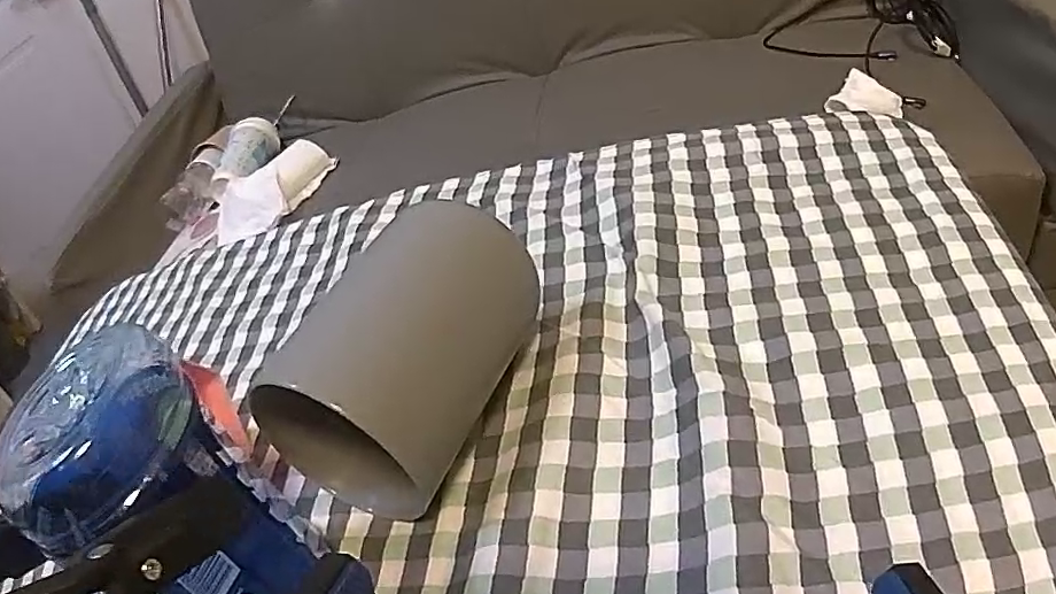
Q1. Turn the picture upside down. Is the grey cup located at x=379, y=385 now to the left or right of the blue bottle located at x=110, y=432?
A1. left

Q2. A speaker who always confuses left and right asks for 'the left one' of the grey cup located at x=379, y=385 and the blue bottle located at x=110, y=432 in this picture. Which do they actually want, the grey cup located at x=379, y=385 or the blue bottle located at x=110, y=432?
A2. the grey cup

